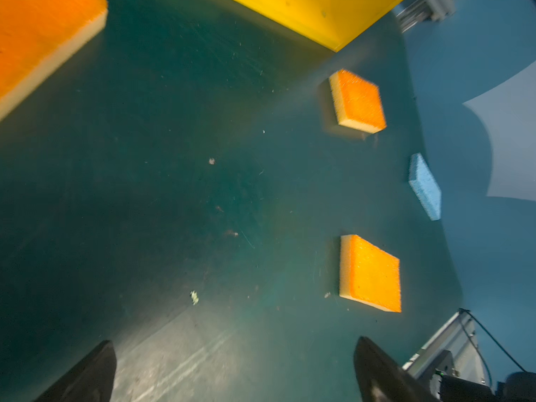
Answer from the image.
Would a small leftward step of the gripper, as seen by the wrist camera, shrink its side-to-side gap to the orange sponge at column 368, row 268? no
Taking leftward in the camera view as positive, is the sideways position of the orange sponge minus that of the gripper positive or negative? negative
